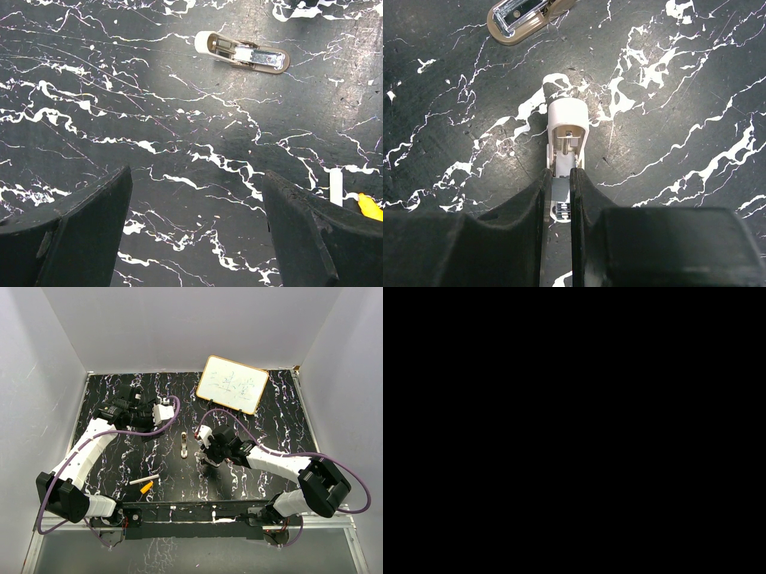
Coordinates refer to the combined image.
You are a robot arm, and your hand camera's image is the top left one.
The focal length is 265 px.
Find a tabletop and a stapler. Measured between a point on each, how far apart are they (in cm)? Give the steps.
Tabletop: pixel (365, 47), depth ≈ 27.9 cm
Stapler: pixel (242, 52), depth ≈ 29.1 cm
Offset across the image ≈ 13.0 cm
Depth offset = 29.1 - 27.9 = 1.2 cm
Straight-line distance = sqrt(offset across the image^2 + depth offset^2) = sqrt(13.0^2 + 1.2^2) = 13.1 cm
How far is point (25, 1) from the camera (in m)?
0.376
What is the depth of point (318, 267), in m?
0.079
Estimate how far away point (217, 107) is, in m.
0.329
